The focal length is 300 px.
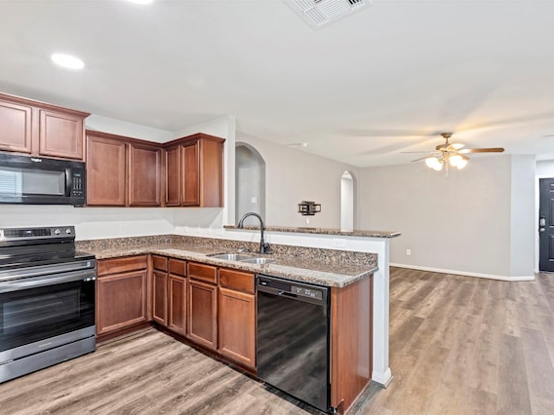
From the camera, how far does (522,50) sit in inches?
82.6

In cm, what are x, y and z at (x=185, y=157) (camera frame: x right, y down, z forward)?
(-109, -60, 364)

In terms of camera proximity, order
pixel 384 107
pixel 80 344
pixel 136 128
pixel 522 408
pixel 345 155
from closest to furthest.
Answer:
1. pixel 522 408
2. pixel 80 344
3. pixel 384 107
4. pixel 136 128
5. pixel 345 155

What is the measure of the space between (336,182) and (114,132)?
4.59 meters

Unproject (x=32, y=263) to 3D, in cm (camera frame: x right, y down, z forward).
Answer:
(-202, 46, 252)

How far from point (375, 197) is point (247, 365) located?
5.94 m

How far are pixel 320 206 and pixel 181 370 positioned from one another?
163 inches

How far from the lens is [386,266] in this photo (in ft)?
7.94

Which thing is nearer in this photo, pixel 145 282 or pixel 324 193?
pixel 145 282

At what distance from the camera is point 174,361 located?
2.72 m

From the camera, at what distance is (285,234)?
301cm

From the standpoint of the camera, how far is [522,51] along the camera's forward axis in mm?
2113

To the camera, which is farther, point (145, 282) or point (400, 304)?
point (400, 304)

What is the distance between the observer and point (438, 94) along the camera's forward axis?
289 cm

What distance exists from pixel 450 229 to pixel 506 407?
16.2ft

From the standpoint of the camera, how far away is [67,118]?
2990mm

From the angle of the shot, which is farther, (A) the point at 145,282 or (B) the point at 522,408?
(A) the point at 145,282

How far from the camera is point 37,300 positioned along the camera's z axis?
254 cm

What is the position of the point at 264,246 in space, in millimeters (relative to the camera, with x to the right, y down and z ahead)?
(-122, 400, 3079)

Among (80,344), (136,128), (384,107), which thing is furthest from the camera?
(136,128)

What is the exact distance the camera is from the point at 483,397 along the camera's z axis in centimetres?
222

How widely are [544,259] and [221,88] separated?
25.1 feet

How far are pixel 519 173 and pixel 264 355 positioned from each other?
6179mm
